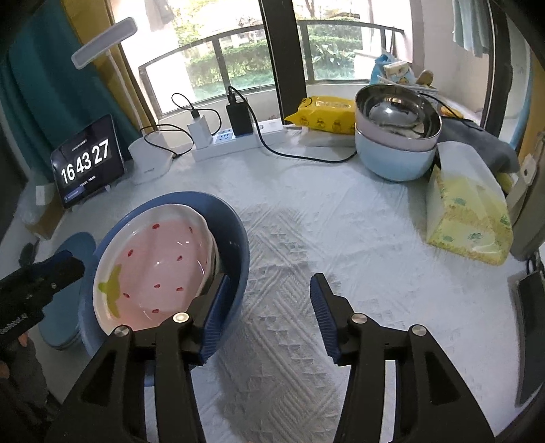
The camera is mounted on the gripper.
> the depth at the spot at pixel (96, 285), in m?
0.128 m, roughly.
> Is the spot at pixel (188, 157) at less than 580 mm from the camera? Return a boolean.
true
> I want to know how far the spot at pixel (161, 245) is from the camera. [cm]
It's 17.2 cm away.
